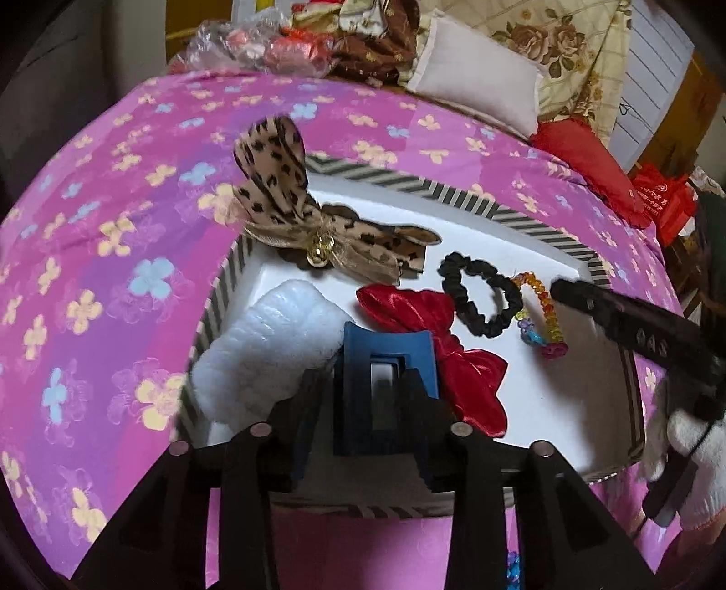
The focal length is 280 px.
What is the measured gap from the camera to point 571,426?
0.156m

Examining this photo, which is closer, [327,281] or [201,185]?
[327,281]

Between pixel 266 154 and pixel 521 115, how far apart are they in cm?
81.1

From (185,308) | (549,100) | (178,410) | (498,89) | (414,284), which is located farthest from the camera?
(549,100)

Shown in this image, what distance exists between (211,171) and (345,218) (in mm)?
176

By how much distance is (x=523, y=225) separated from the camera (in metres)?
0.228

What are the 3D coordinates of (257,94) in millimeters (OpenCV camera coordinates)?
(-183, -351, 369)

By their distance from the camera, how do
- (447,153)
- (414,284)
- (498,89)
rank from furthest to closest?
(498,89) → (447,153) → (414,284)

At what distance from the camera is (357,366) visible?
126mm

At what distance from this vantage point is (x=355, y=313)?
0.174 meters

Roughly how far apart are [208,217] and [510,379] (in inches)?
10.14

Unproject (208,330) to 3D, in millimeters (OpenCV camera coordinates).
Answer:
(-73, 16, 118)

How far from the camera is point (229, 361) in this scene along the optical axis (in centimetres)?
10.4

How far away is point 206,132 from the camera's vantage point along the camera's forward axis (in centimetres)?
27.6

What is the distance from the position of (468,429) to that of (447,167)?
0.965 feet

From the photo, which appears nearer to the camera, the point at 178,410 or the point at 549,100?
the point at 178,410

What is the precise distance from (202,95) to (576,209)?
0.695 meters

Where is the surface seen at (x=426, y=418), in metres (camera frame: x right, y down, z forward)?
(0.021, 0.040, 0.083)

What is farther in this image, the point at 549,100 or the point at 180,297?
the point at 549,100

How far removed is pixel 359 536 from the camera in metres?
0.106

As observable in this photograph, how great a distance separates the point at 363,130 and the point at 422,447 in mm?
367

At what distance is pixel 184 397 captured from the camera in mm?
97

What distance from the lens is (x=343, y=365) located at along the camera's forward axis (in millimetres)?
124
